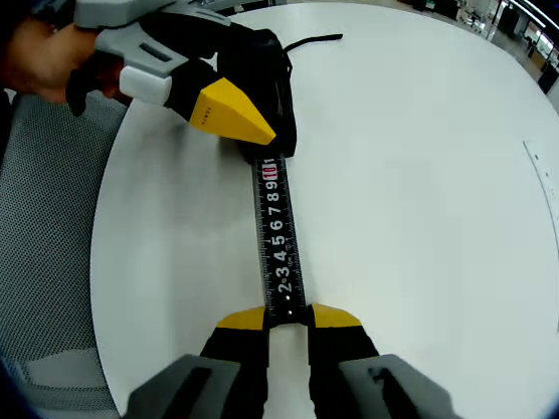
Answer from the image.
Input: As seen in the photo, which lies farther from the camera: the point at (228, 251) or the point at (151, 161)? Answer in a sentence.
Output: It's the point at (151, 161).
Input: Distance to the point at (237, 186) exceeds distance to the point at (350, 278) by how much (cm)? Roughly is fine. Tell me briefly.
Output: By about 3 cm.
Input: What is the depth value of the point at (144, 320) (cm)? Roughly is fine. Answer in a sentence.
Output: The camera is 13 cm from the point at (144, 320).
Input: the depth at the point at (471, 240) (cm)? Roughly is fine. Tell me briefly.
Output: Looks like 12 cm.
Input: I need to know: is the point at (423, 175) over 10 cm from the camera?
Output: yes
Input: distance the point at (151, 161) and the point at (228, 251)
[cm] Roughly is fine. Answer in a sentence.
Output: I'd say 13 cm.
